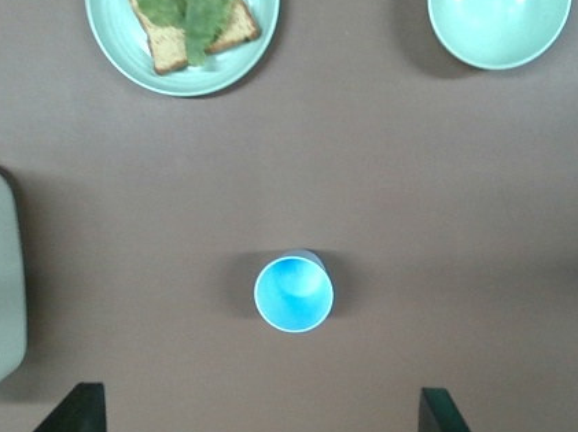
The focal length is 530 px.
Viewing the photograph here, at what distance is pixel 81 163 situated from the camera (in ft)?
1.958

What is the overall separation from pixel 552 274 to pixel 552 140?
150 mm

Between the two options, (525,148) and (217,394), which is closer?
(525,148)

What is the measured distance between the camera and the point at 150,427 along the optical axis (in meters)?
0.640

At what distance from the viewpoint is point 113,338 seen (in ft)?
2.052

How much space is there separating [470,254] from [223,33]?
357mm

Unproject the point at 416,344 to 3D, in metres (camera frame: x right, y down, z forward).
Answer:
(0.147, 0.148, 0.609)

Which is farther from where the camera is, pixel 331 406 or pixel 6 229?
pixel 331 406

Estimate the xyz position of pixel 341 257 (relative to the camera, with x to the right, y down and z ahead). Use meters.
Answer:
(0.059, 0.046, 0.598)

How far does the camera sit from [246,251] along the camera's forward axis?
0.603 m

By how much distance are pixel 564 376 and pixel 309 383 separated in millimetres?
295

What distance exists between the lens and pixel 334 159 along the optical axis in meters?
0.582

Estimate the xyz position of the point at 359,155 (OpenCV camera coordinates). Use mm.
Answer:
(76, -66, 580)

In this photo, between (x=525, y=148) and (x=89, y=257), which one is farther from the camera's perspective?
(x=89, y=257)

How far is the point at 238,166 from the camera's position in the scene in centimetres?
58.9

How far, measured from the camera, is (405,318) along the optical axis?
0.605 m

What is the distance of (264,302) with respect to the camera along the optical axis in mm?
549

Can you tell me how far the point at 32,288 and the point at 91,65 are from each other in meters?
0.266

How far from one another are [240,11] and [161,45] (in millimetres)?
90

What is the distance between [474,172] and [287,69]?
0.231 meters

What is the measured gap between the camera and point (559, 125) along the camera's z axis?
22.22 inches
